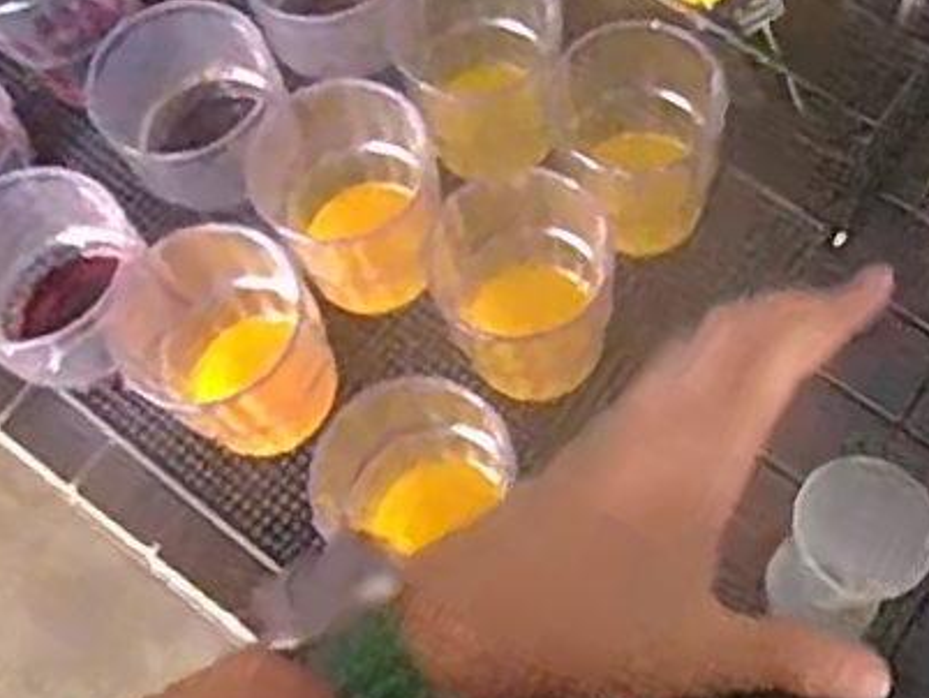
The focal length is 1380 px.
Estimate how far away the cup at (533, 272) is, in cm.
63.5
